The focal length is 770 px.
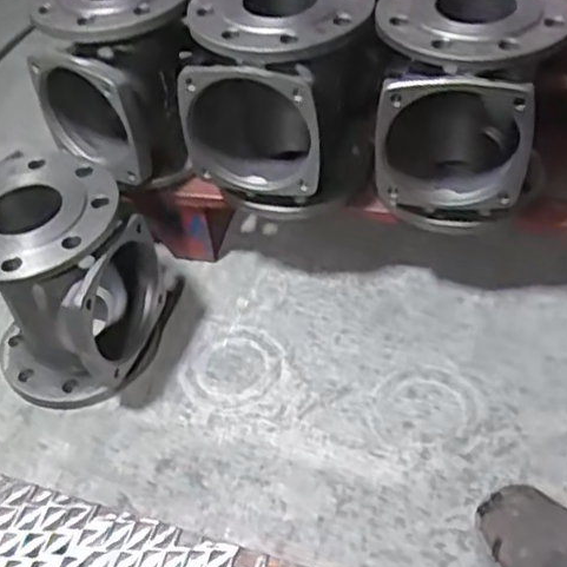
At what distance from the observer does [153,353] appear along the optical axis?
93.0 centimetres

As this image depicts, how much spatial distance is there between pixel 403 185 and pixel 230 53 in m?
0.233

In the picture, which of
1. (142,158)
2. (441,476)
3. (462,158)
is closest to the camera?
(441,476)

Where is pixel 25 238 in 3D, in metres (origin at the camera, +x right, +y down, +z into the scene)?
(-0.259, -0.045, 0.772)

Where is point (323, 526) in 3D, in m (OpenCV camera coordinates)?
(0.040, 0.245, 0.780)

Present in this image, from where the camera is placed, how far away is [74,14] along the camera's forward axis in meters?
0.816

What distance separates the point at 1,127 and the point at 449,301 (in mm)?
774

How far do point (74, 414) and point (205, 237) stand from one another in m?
0.288

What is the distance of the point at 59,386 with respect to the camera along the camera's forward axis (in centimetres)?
89.4

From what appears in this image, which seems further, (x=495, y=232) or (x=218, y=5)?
(x=495, y=232)

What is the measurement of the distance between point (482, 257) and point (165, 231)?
420mm

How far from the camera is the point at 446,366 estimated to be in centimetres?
91.3

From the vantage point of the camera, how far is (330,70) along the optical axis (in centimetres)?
83.1

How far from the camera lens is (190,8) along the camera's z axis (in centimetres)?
83.0

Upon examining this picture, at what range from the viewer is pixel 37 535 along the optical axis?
1.890ft

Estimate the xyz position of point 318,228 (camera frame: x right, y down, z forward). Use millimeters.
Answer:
(48, -75, 1047)

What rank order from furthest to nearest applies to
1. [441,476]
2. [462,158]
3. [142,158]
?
[462,158]
[142,158]
[441,476]

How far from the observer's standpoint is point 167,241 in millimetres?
1040

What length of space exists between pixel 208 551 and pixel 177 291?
50.2 cm

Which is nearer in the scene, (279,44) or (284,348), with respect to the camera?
(279,44)

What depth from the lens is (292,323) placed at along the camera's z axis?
97.3 cm

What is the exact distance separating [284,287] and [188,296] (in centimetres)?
12.7
